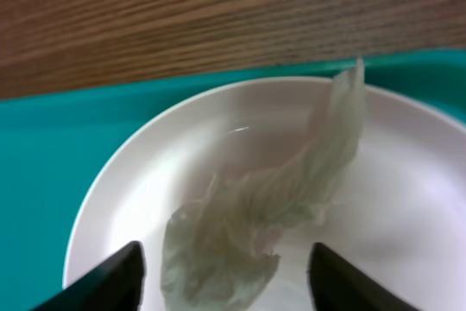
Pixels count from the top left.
- Ignoring left-right and up-down, how far ahead of the fingers along the tool axis is the tissue at (253, 215)?
- around 19 mm
- Relative to the gripper's current aim, how far over and up or down is the tissue at (253, 215)?
- right by 11 mm; up by 3 mm
